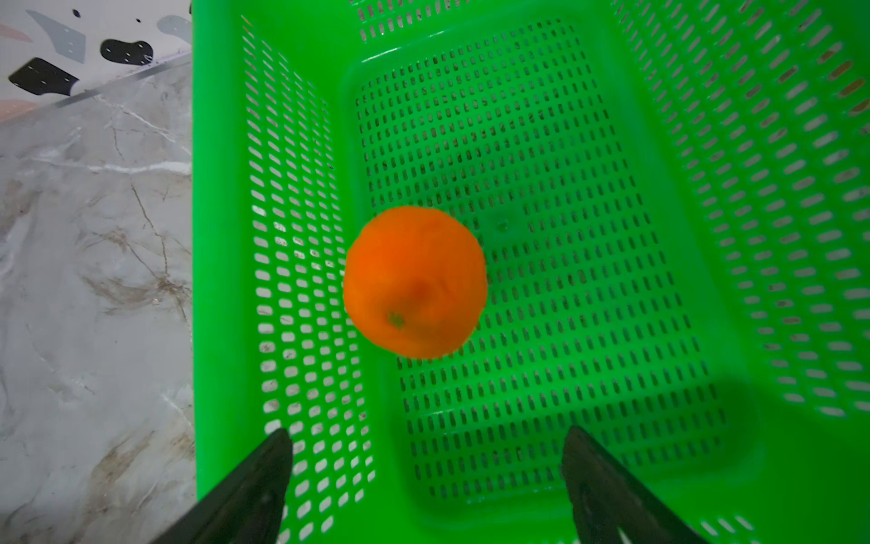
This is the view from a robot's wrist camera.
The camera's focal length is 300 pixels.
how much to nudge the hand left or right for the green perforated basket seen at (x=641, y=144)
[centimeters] Roughly 13.2 centimeters to the right.
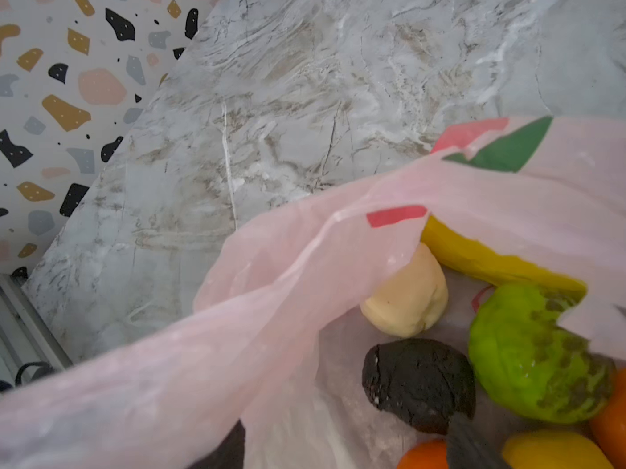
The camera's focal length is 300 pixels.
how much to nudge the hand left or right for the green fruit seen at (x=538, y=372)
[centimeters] Roughly 10.3 centimeters to the right.
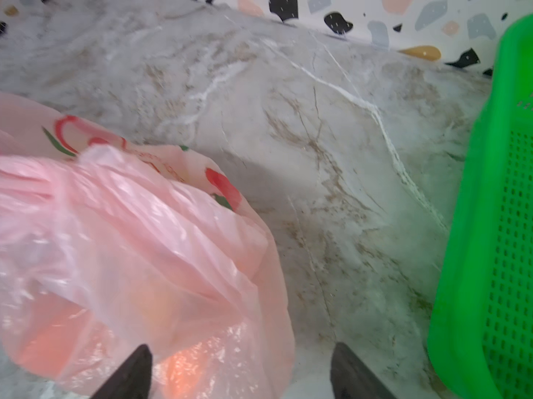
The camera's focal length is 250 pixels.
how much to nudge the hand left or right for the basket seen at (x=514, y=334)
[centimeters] Roughly 23.5 centimeters to the right.
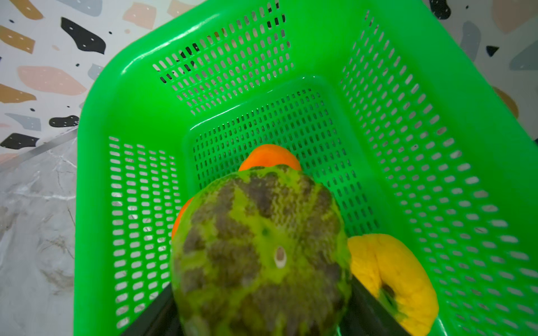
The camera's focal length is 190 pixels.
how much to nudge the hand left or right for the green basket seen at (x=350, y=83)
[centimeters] Roughly 8.1 centimeters to the right.
